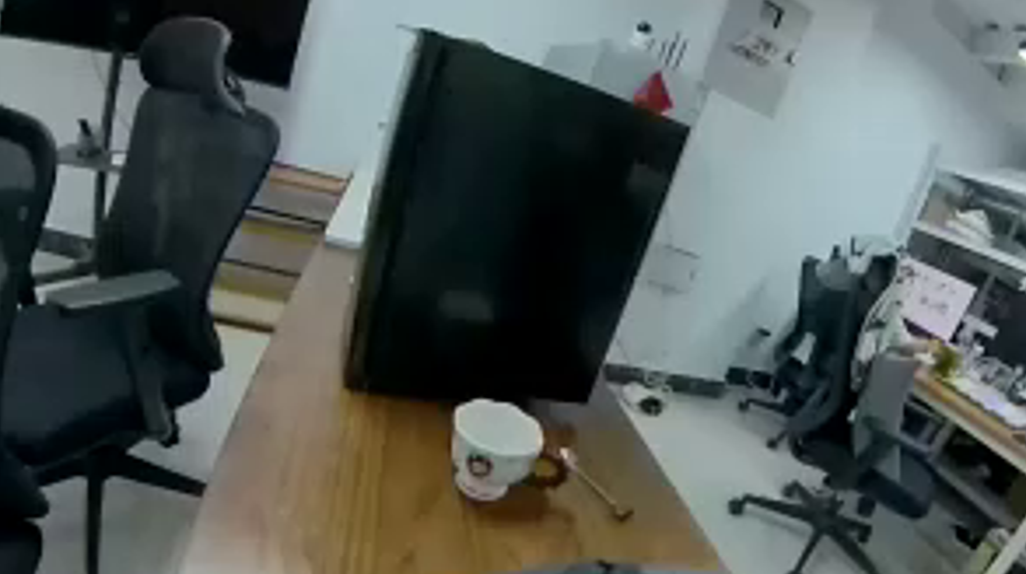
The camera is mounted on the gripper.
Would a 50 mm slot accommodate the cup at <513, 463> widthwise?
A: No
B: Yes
A
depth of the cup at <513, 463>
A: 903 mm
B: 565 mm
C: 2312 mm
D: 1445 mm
B
